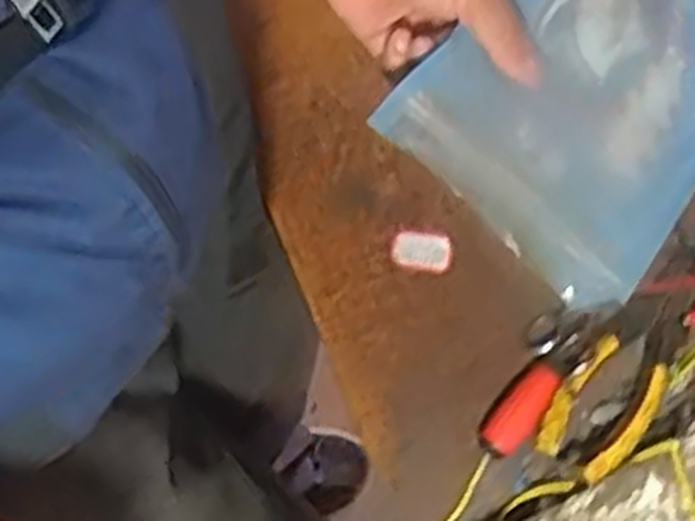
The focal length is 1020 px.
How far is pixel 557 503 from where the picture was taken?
573 mm

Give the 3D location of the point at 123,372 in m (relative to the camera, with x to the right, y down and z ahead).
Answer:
(-0.118, 0.059, 0.556)

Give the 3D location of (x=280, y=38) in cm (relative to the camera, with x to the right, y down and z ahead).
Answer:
(-4.7, -15.5, 70.9)

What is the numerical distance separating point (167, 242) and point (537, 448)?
24.6 cm

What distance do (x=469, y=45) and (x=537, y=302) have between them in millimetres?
182

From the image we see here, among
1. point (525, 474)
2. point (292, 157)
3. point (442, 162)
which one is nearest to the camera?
point (442, 162)

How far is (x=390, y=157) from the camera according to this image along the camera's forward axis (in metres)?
0.672

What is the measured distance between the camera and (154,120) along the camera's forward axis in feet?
1.470

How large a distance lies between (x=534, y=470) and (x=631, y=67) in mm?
239

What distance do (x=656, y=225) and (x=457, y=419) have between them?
172 millimetres

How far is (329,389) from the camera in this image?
143.7cm

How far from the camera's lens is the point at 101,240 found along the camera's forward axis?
0.440 meters

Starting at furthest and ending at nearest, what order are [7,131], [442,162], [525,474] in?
[525,474] → [442,162] → [7,131]

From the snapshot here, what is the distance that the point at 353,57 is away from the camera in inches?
27.69

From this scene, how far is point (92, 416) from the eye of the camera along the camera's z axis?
54.3 centimetres

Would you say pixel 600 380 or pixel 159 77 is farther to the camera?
pixel 600 380

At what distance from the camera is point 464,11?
0.506 m

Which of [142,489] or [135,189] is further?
[142,489]

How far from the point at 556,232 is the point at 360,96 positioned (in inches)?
8.88

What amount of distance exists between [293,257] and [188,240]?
0.565ft

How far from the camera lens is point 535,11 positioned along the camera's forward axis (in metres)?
0.546

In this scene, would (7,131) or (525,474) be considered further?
(525,474)

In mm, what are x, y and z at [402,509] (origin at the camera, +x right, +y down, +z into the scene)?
(76, 337, 1390)
